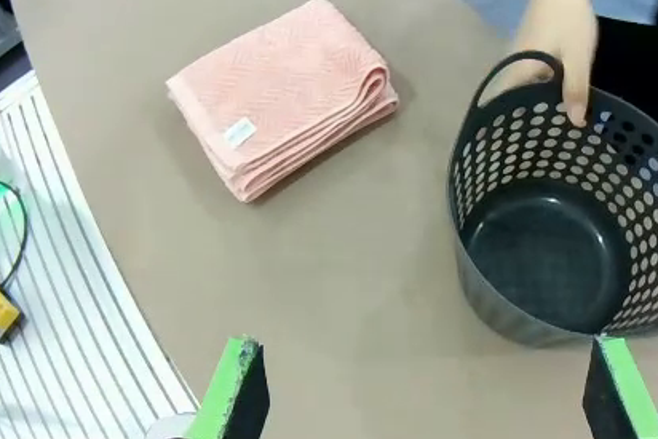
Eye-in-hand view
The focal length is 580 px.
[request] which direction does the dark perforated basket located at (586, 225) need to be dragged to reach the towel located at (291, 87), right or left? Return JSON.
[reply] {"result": "left"}
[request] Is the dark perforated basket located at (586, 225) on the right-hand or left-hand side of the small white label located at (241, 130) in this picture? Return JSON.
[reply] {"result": "right"}
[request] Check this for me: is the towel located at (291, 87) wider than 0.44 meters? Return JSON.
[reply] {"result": false}
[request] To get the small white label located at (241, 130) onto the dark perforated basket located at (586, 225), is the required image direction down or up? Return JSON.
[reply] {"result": "down"}
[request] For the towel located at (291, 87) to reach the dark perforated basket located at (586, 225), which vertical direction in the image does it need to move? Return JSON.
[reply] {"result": "down"}
